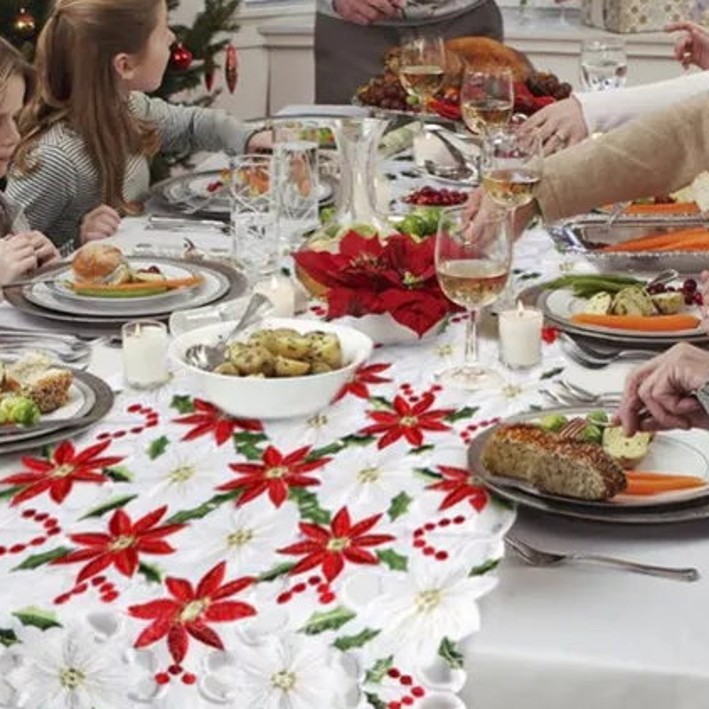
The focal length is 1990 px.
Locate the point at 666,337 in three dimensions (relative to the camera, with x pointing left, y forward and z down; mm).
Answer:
(-358, 2324, -19)

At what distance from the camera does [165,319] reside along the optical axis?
2470 millimetres

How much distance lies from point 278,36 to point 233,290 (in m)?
3.48

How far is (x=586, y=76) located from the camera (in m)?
3.47

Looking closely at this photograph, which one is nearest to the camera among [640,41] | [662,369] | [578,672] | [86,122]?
[578,672]

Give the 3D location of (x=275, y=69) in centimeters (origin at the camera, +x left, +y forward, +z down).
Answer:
(24, 601, -85)

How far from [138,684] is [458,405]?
617mm

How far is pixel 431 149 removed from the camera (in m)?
3.43

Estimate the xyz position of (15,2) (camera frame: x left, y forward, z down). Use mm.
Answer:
(763, 4495, -793)

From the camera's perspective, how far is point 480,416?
209cm

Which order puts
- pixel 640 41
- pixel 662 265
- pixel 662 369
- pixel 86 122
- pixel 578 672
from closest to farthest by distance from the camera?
1. pixel 578 672
2. pixel 662 369
3. pixel 662 265
4. pixel 86 122
5. pixel 640 41

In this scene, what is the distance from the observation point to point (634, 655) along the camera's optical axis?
155 centimetres

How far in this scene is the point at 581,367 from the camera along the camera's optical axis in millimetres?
2290

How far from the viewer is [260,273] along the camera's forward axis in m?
2.61

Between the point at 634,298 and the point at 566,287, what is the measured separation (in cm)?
14

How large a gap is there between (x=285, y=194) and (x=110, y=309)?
1.08 feet

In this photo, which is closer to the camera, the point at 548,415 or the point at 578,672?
the point at 578,672

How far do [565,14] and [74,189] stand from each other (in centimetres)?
297

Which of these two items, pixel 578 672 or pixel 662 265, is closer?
pixel 578 672

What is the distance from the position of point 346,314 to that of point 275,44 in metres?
3.75

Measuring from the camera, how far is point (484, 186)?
7.81 feet

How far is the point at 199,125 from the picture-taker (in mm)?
3696

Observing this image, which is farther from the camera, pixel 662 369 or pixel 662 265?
pixel 662 265
